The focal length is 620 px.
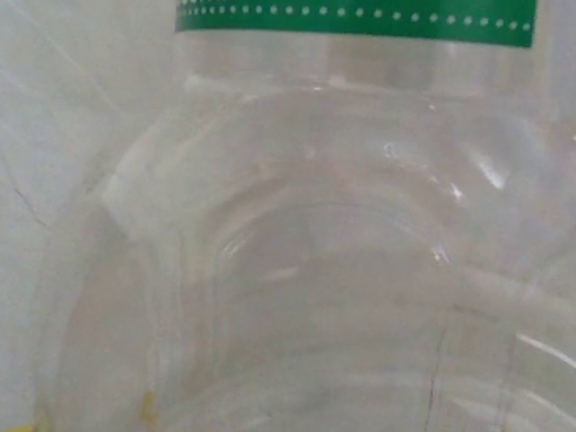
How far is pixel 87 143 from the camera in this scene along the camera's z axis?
8.52 inches

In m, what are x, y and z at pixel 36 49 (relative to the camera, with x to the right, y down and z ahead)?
(-0.088, -0.059, 0.219)

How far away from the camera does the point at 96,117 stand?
0.218 meters

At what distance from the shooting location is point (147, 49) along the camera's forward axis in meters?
0.223

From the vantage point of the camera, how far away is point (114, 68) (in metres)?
0.221

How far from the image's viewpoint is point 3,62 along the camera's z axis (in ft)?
0.714

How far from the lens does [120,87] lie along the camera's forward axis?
22.1cm

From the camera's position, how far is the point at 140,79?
22.2 cm

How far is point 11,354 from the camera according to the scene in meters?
0.205

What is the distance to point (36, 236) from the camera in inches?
8.28

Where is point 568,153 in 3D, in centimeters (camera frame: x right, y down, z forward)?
(10.9, -2.4, 23.3)
